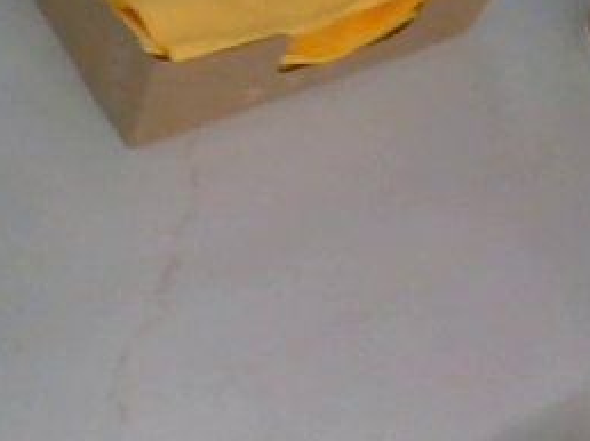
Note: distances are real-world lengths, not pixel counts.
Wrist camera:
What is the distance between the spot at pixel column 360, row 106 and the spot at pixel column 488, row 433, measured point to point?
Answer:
16.5 cm
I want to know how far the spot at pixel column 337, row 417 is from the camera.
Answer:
35.3 cm
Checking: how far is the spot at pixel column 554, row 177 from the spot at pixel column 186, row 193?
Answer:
19.3 cm
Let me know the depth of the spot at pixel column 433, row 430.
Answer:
36.3 cm
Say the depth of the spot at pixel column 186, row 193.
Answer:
38.1 cm
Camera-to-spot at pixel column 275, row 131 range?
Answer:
41.1 cm
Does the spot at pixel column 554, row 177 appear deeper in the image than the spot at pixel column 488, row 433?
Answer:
Yes
